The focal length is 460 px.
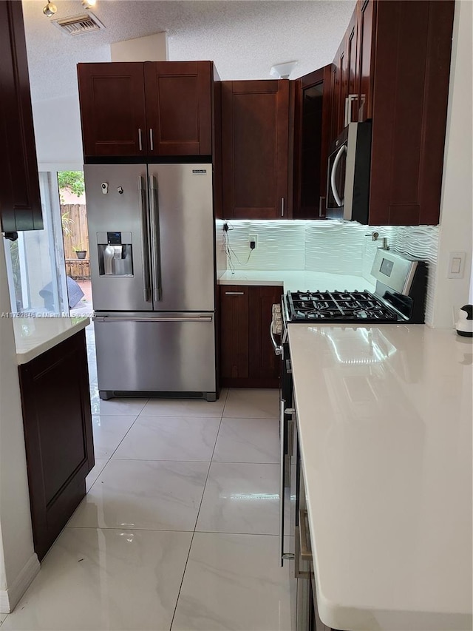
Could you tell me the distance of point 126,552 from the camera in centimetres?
192

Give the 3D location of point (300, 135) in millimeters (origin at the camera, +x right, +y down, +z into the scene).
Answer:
(475, -1340, 3416)

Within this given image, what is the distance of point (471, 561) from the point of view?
64cm

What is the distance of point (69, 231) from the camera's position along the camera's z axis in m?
5.90

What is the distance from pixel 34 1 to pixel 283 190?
1.96m

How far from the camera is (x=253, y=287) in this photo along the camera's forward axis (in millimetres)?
3471

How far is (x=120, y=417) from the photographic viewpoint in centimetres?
325

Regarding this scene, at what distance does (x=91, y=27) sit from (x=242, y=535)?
3236mm

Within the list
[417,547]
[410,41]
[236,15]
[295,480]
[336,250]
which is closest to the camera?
[417,547]

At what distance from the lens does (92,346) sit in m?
5.07

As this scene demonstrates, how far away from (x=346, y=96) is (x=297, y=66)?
8.33 ft

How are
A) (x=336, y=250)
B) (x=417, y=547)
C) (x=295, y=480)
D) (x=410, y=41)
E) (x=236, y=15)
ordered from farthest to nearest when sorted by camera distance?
(x=336, y=250), (x=236, y=15), (x=410, y=41), (x=295, y=480), (x=417, y=547)

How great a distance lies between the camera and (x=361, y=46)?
1.99 m

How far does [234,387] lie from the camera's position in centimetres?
375

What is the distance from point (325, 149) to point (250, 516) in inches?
87.9

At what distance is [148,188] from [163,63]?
2.68 feet

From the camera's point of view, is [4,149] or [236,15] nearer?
[4,149]

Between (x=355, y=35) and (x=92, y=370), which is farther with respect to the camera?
(x=92, y=370)

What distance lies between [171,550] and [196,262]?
1.91 m

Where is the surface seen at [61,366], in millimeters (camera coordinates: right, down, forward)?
(-774, 226, 2035)

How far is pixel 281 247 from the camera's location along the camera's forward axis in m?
4.03

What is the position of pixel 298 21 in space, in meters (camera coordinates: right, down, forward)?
(0.45, -2.13, 3.34)

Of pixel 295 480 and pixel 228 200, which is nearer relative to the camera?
pixel 295 480
